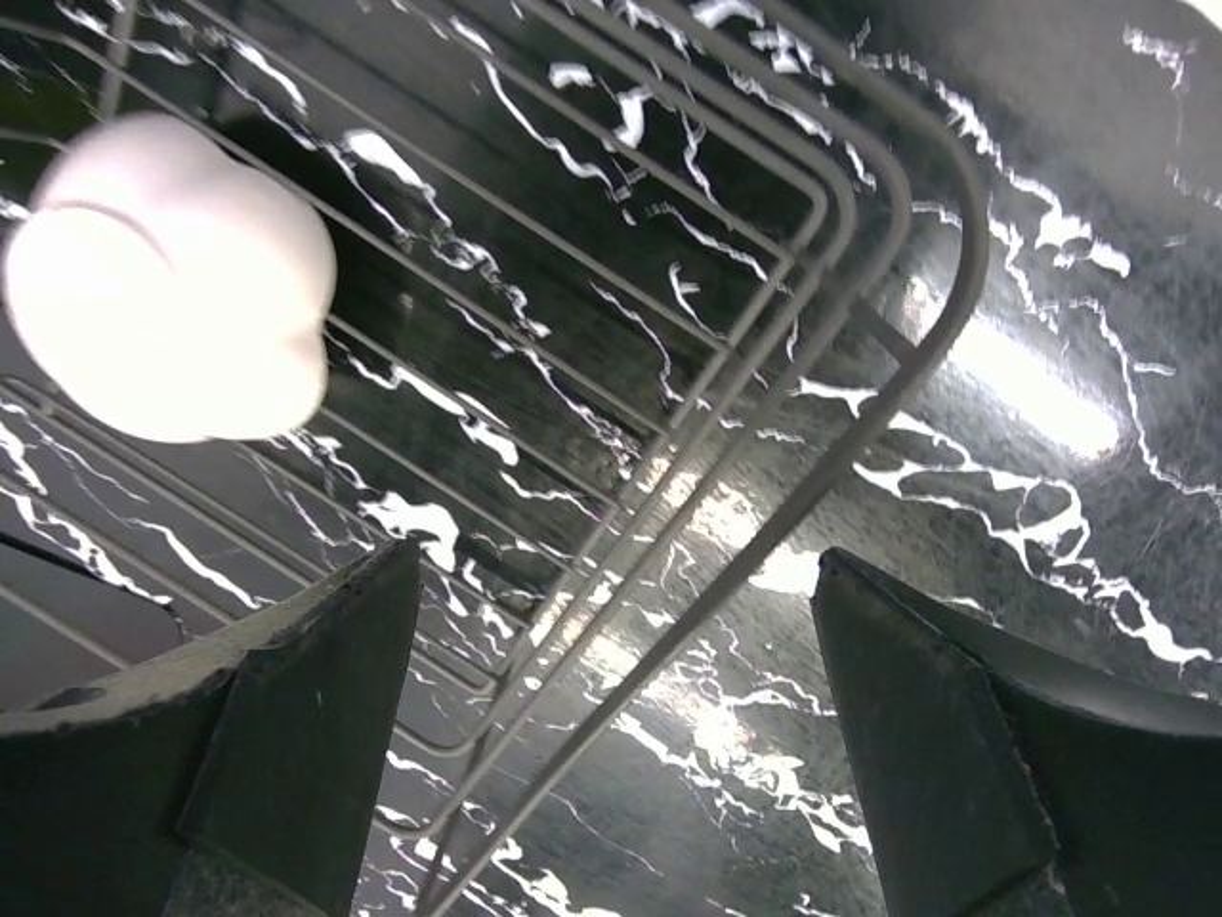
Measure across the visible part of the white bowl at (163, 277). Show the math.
Actual span ≈ 9.0 cm
Edge pixels: (97, 419), (259, 171)
Span in pixels = √((259 − 97)² + (419 − 171)²) = 296 px
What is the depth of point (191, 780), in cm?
7.2
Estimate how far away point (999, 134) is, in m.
0.19
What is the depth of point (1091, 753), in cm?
6.0
